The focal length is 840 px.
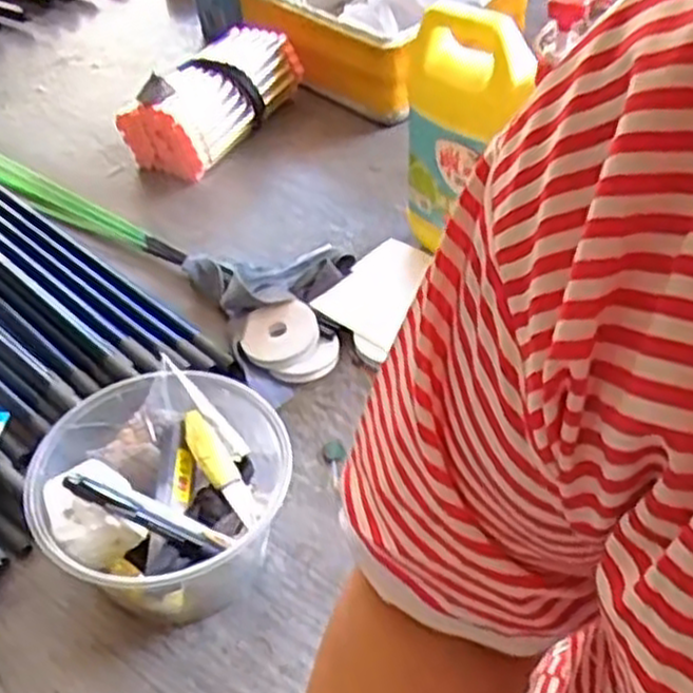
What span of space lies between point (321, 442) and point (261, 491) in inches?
3.14

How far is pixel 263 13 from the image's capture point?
1.043 meters

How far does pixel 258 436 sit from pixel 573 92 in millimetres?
395

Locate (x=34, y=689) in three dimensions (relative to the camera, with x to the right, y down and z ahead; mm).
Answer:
(-197, 216, 515)

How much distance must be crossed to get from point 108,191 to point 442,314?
0.767 m

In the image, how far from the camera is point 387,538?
1.109 ft

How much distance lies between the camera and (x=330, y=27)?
3.416ft

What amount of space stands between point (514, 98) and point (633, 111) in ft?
1.535

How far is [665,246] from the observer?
20.8 cm

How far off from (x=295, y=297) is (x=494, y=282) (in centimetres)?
48.4

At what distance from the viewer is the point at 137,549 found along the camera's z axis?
20.99 inches

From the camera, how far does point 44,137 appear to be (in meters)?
1.058

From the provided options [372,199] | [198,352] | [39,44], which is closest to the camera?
[198,352]

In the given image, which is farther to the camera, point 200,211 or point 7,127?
point 7,127

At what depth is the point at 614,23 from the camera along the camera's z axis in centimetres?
22.5

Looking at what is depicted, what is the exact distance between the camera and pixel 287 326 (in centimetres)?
71.3

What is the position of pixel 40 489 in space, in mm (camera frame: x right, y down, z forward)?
(-194, 91, 521)

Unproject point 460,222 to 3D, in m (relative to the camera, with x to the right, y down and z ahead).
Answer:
(0.038, -0.042, 0.287)

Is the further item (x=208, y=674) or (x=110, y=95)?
(x=110, y=95)

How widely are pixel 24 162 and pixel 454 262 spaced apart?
86.3 cm

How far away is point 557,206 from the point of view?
235 millimetres

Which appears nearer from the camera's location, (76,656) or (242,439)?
(76,656)

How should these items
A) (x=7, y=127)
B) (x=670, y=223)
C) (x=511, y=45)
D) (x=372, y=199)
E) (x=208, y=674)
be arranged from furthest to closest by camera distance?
(x=7, y=127), (x=372, y=199), (x=511, y=45), (x=208, y=674), (x=670, y=223)
